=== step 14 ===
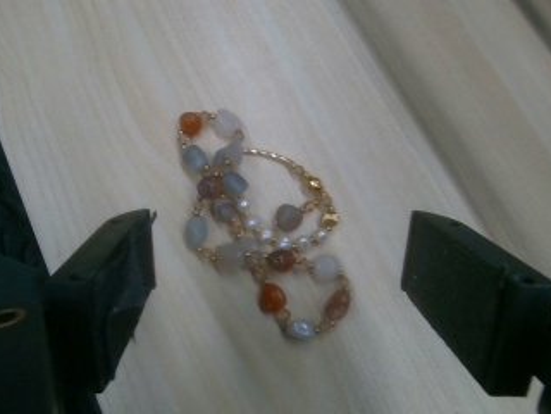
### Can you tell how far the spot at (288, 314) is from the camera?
13.1 cm

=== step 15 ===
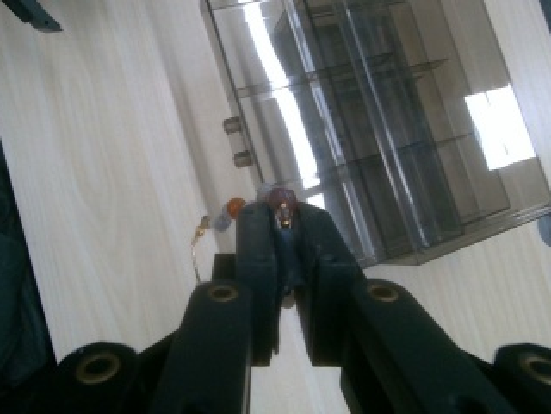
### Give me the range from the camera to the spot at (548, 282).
42.2 cm

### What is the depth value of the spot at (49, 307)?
28.4 cm

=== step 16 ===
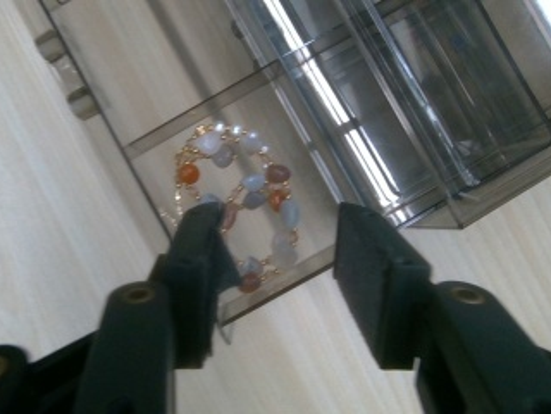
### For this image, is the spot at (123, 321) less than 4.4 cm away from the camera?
no

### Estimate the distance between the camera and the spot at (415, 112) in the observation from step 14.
15.3 cm

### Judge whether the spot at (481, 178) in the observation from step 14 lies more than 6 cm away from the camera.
yes

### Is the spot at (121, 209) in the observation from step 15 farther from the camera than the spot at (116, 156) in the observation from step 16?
yes

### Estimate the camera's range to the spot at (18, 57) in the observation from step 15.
29.8 cm

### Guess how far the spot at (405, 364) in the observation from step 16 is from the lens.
7.9 cm

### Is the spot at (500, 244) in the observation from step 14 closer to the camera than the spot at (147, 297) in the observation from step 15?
yes

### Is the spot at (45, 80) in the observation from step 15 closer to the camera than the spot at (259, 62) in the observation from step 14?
no

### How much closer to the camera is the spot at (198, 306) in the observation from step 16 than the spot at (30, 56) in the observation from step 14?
6.7 cm

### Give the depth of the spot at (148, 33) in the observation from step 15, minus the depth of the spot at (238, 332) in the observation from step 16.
11.4 cm

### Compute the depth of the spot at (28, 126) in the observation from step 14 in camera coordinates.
13.5 cm

